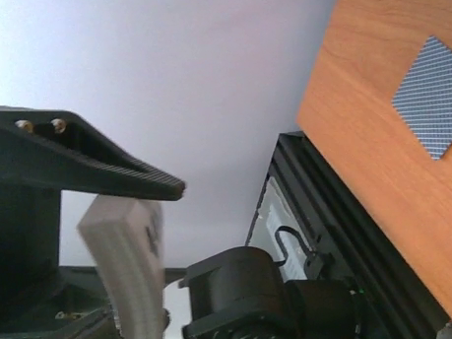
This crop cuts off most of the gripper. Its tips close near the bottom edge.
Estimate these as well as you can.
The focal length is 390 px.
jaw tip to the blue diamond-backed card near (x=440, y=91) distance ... 251 millimetres
